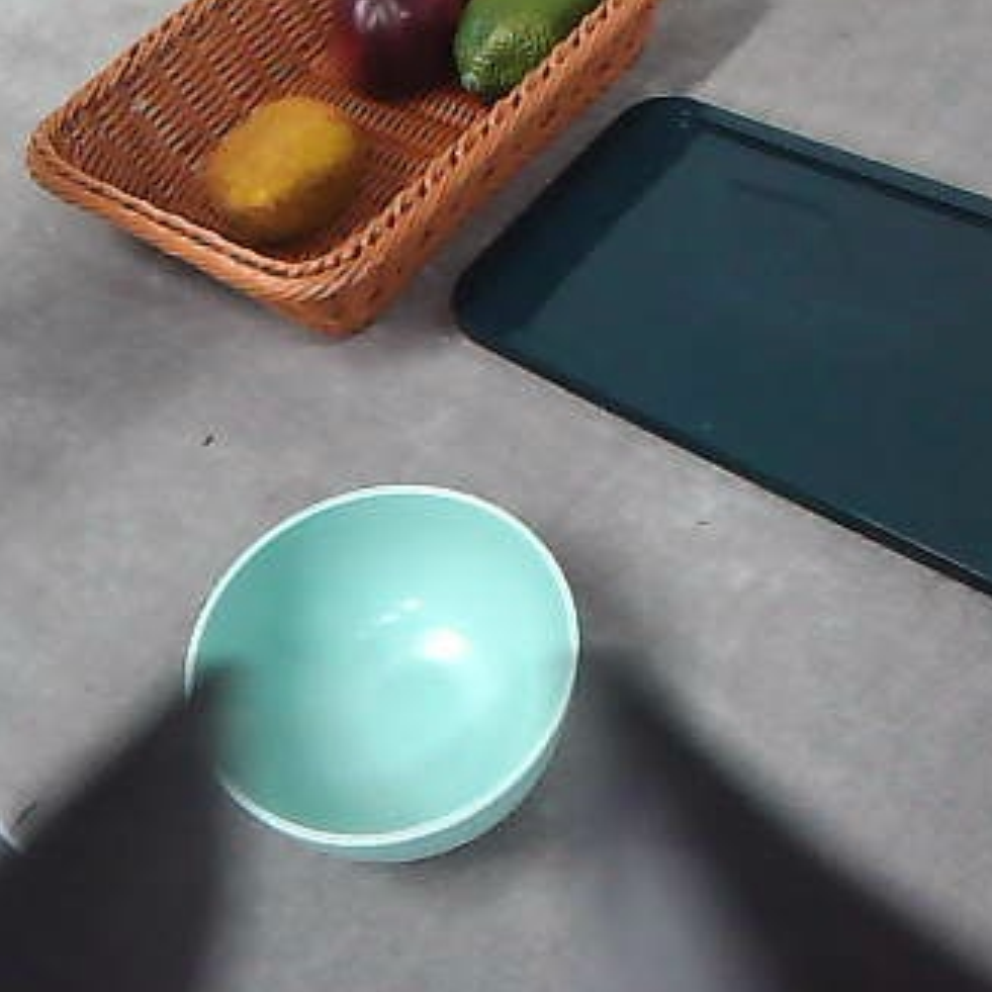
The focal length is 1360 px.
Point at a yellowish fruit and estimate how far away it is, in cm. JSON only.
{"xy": [286, 165], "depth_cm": 56.1}
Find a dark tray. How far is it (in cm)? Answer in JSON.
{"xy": [863, 338], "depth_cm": 51.5}
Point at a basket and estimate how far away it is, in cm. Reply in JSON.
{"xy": [165, 131], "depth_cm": 63.3}
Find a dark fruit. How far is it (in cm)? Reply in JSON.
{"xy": [395, 19], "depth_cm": 60.7}
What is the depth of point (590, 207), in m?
0.588
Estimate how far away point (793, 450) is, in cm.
48.9
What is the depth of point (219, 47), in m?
0.644
